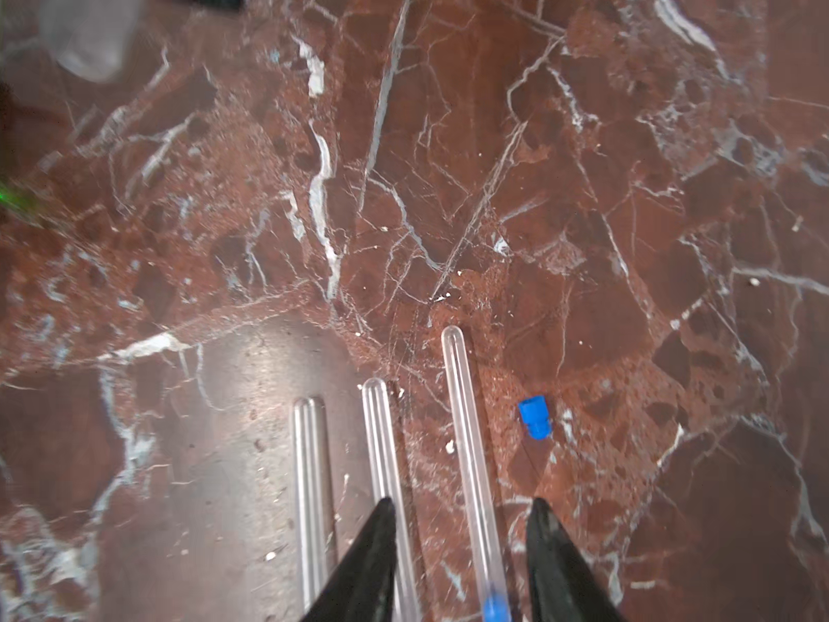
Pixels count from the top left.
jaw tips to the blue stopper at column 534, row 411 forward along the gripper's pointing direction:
0.093 metres
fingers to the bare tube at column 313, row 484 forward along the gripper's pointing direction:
0.078 metres
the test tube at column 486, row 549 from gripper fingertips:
0.121 metres
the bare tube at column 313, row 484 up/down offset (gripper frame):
down by 0.087 metres
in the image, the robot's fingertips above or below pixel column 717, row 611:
above
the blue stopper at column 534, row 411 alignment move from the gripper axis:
right by 0.042 metres, down by 0.047 metres
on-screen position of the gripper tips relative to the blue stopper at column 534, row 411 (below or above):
below
